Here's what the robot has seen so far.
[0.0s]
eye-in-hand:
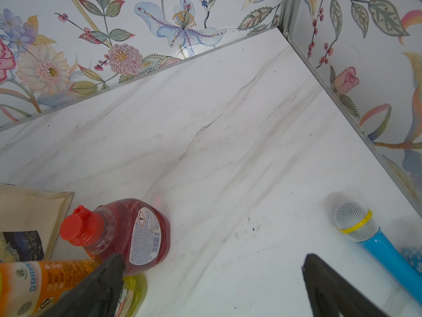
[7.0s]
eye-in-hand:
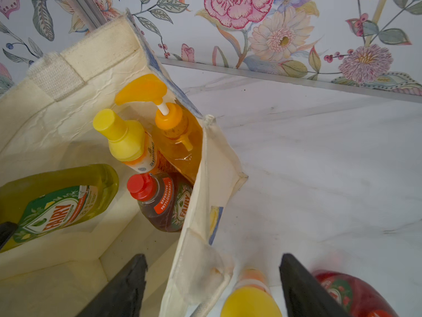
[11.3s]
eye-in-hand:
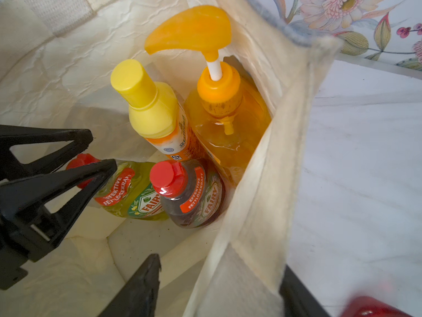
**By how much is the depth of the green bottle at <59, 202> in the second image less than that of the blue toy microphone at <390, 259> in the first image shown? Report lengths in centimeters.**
6.9 cm

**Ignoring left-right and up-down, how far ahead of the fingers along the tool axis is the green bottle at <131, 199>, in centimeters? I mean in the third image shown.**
11.2 cm

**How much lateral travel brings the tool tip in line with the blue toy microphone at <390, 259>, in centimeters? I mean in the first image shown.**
right 25.2 cm

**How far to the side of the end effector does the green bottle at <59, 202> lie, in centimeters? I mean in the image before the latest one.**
left 16.3 cm

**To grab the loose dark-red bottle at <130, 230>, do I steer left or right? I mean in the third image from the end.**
left

